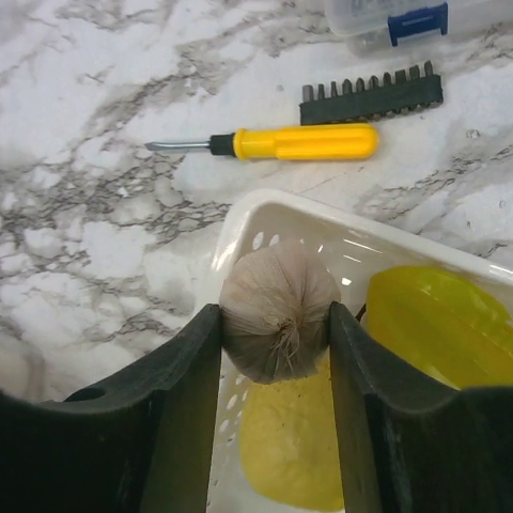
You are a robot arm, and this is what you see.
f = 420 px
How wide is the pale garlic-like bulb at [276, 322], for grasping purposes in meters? 0.035 metres
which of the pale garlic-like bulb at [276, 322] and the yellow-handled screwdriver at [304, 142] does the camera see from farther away the yellow-handled screwdriver
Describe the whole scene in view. A dark two-fingered gripper holds a pale, round, garlic-like bulb over a white basket with yellow and yellow-green items inside. The basket sits on a white and grey marble-patterned surface. Behind it are a yellow-handled screwdriver, a black strip of bits and part of a clear plastic box with a blue latch.
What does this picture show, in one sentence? A gripper holds a pale garlic-like bulb above a white basket of yellow items, with a screwdriver and a strip of bits lying nearby on a marbled surface.
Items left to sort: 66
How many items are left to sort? 66 items
